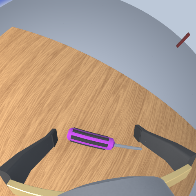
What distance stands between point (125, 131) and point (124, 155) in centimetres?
3.8

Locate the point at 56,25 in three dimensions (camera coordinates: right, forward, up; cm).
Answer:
(-65.5, 134.3, 119.1)

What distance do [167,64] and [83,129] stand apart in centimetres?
212.1

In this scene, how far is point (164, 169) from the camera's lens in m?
0.144

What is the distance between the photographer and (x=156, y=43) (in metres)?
1.806

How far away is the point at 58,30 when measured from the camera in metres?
1.305

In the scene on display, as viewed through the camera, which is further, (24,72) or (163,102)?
(163,102)

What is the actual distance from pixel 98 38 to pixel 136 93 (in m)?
1.493

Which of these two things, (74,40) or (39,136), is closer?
(39,136)

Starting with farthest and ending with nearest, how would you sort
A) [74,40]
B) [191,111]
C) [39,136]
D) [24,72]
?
[191,111]
[74,40]
[24,72]
[39,136]

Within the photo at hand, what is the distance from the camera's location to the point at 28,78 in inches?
5.74

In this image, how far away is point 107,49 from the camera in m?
1.344

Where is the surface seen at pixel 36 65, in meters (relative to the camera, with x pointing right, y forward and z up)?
(-0.107, 0.157, 0.058)

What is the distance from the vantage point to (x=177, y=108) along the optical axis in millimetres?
1311

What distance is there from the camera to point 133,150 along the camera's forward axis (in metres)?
0.146

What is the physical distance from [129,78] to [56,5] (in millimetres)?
2778

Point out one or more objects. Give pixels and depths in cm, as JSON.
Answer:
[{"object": "screwdriver", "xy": [94, 140], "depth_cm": 12.2}]

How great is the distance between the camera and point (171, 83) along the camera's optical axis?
1.462 meters
